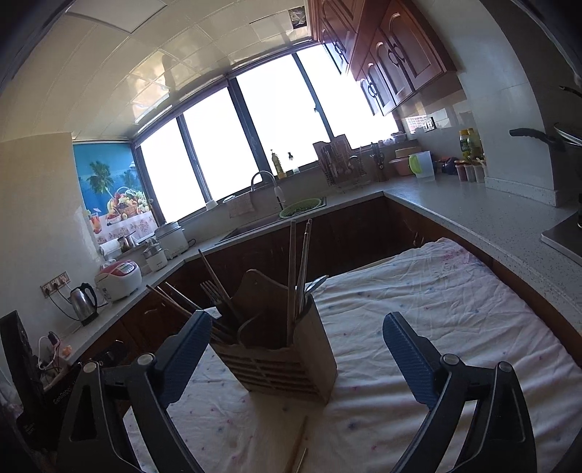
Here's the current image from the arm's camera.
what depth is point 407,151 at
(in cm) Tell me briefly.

The distance between the lens and point 407,151 is 137.4 centimeters.

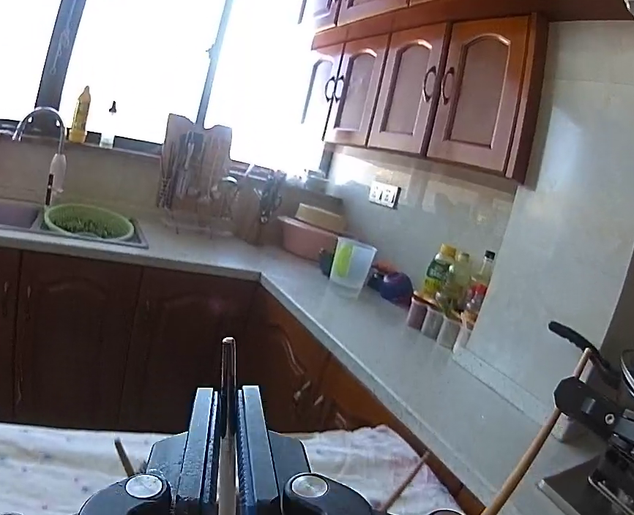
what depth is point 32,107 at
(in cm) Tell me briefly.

The distance between the lens and point 32,107 is 151.8 centimeters.

